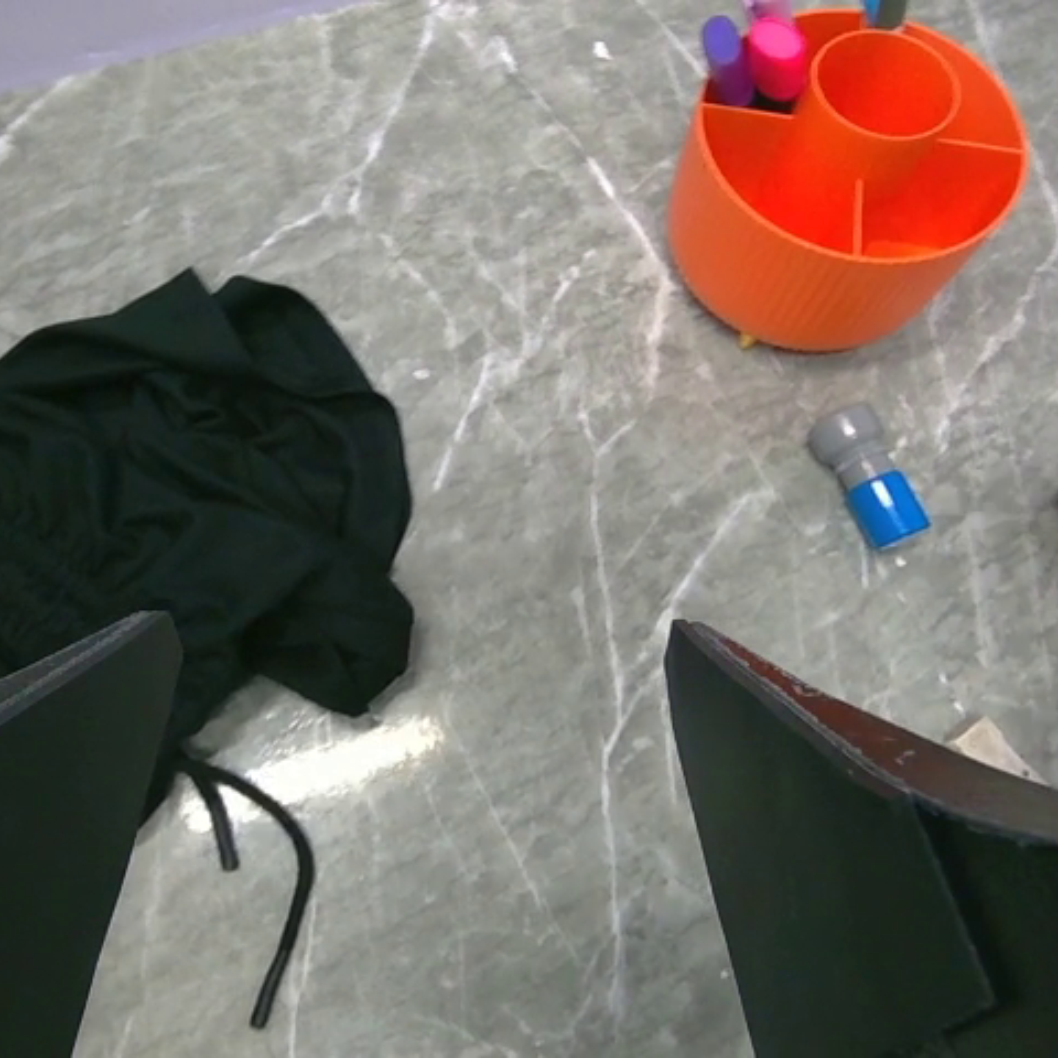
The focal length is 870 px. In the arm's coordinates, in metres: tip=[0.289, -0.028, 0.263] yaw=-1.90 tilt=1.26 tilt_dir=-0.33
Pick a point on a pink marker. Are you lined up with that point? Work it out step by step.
Pink marker: pixel (776, 45)
Spot straight below the gripper: (445, 785)
Error right in the picture ~ 0.142 m
Error up in the picture ~ 0.295 m
Picture right, in the arm's axes = (cos(yaw), sin(yaw)) = (cos(-1.90), sin(-1.90)) = (-0.323, -0.946)
Picture up, in the arm's axes = (-sin(yaw), cos(yaw)) = (0.946, -0.323)
Move = error right * picture right + error up * picture up = 0.142 * (-0.323, -0.946) + 0.295 * (0.946, -0.323) = (0.233, -0.230) m
Goal = tip + move = (0.289, -0.028) + (0.233, -0.230) = (0.522, -0.258) m
Length of the move = sqrt(0.233**2 + (-0.230)**2) = 0.327 m
Lined up (within 0.02 m)? 0.327 >= 0.02, so no
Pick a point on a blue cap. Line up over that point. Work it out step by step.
Blue cap: pixel (884, 505)
Spot straight below the gripper: (445, 785)
Error right in the picture ~ 0.205 m
Error up in the picture ~ 0.124 m
Picture right, in the arm's axes = (cos(yaw), sin(yaw)) = (cos(-1.90), sin(-1.90)) = (-0.323, -0.946)
Picture up, in the arm's axes = (-sin(yaw), cos(yaw)) = (0.946, -0.323)
Move = error right * picture right + error up * picture up = 0.205 * (-0.323, -0.946) + 0.124 * (0.946, -0.323) = (0.051, -0.234) m
Goal = tip + move = (0.289, -0.028) + (0.051, -0.234) = (0.340, -0.262) m
Length of the move = sqrt(0.051**2 + (-0.234)**2) = 0.239 m
Lined up before the move (within 0.02 m)? 0.239 >= 0.02, so no
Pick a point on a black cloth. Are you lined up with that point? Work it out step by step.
Black cloth: pixel (184, 452)
Spot straight below the gripper: (445, 785)
Error right in the picture ~ -0.119 m
Error up in the picture ~ 0.139 m
Picture right, in the arm's axes = (cos(yaw), sin(yaw)) = (cos(-1.90), sin(-1.90)) = (-0.323, -0.946)
Picture up, in the arm's axes = (-sin(yaw), cos(yaw)) = (0.946, -0.323)
Move = error right * picture right + error up * picture up = -0.119 * (-0.323, -0.946) + 0.139 * (0.946, -0.323) = (0.170, 0.068) m
Goal = tip + move = (0.289, -0.028) + (0.170, 0.068) = (0.459, 0.040) m
Length of the move = sqrt(0.170**2 + 0.068**2) = 0.183 m
Lined up (within 0.02 m)? 0.183 >= 0.02, so no
